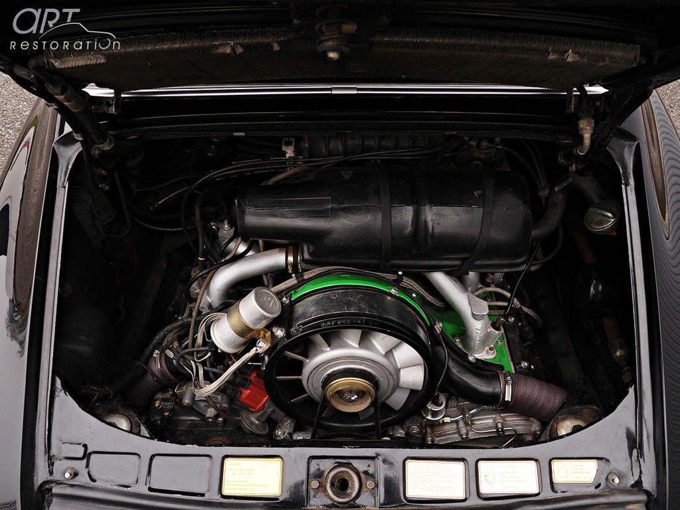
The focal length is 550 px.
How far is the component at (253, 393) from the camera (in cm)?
95.5
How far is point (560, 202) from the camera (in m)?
0.982
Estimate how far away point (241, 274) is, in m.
0.963
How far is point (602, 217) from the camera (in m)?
0.985
